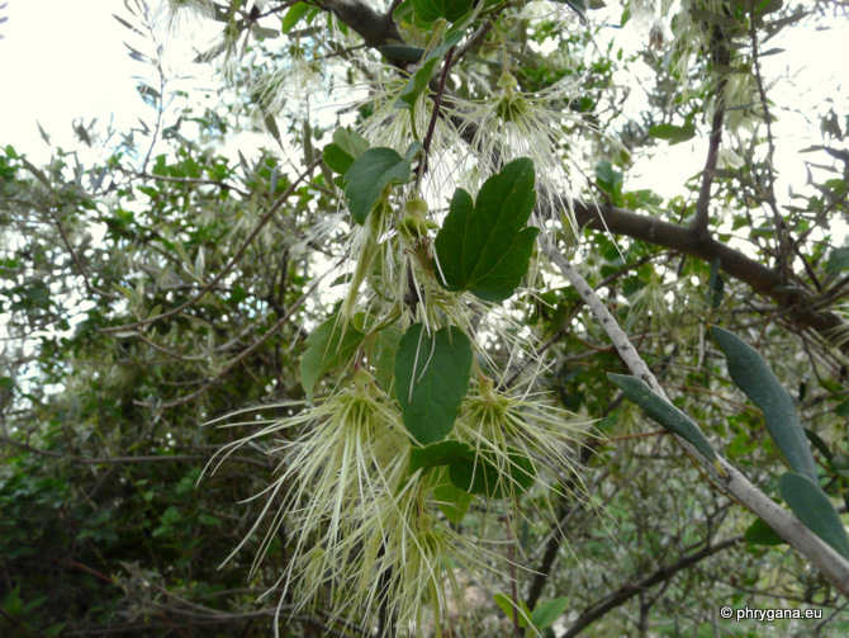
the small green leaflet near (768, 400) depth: 22 cm
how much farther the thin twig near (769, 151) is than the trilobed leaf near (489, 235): 18 cm
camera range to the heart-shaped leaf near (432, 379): 22 cm
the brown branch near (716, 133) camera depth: 44 cm
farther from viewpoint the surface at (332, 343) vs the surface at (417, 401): the surface at (332, 343)
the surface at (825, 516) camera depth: 17 cm
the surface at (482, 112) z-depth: 29 cm
